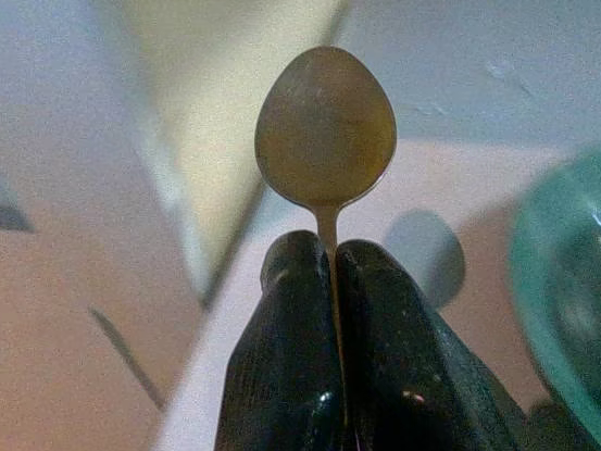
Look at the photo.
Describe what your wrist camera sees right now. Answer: Two dark, shiny gripper fingers reach up from the bottom of the view, with a spoon between them and its bowl pointing away from the camera. Below is a pale surface with a shadow on it, and part of a rounded green object shows at the right. The background is blurry and grainy.
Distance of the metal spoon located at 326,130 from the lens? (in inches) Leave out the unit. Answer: 5.0
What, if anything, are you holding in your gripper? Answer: I am holding a spoon by its handle between my two dark fingers.
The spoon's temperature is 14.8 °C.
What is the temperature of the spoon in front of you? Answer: The spoon's temperature is 14.8 °C.
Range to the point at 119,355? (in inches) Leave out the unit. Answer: 12.3
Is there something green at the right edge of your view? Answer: Yes, part of a rounded green object is visible at the right edge.
